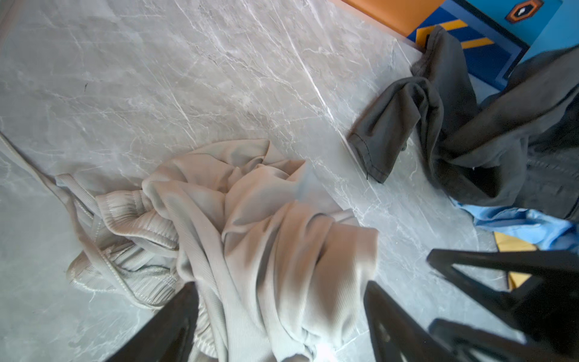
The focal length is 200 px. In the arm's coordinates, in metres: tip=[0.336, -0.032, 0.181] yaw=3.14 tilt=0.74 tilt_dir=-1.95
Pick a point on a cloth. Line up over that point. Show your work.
Cloth: at (232, 221)
Going straight down, the gripper lands at: (258, 272)
Error right in the picture: about -0.018 m
Error up in the picture: about 0.032 m
Picture right, in the arm's axes = (cos(yaw), sin(yaw)) = (cos(3.14), sin(3.14)) = (-1.000, 0.002)
Picture up, in the arm's axes = (-sin(yaw), cos(yaw)) = (-0.002, -1.000)
Move = error right * picture right + error up * picture up = -0.018 * (-1.000, 0.002) + 0.032 * (-0.002, -1.000) = (0.018, -0.032) m
New position = tip + move = (0.336, -0.032) + (0.018, -0.032) = (0.354, -0.064) m
Length of the move = sqrt(0.018^2 + (-0.032)^2) = 0.037 m
Already lined up (within 0.02 m)? 0.037 >= 0.02, so no
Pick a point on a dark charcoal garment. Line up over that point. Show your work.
Dark charcoal garment: at (501, 150)
Going straight down, the gripper lands at: (258, 272)
Error right in the picture: about 0.361 m
Error up in the picture: about 0.127 m
Picture right, in the arm's axes = (cos(yaw), sin(yaw)) = (cos(3.14), sin(3.14)) = (-1.000, 0.002)
Picture up, in the arm's axes = (-sin(yaw), cos(yaw)) = (-0.002, -1.000)
Move = error right * picture right + error up * picture up = 0.361 * (-1.000, 0.002) + 0.127 * (-0.002, -1.000) = (-0.361, -0.126) m
New position = tip + move = (0.336, -0.032) + (-0.361, -0.126) = (-0.025, -0.158) m
Length of the move = sqrt((-0.361)^2 + (-0.126)^2) = 0.382 m
Already lined up (within 0.02 m)? 0.382 >= 0.02, so no
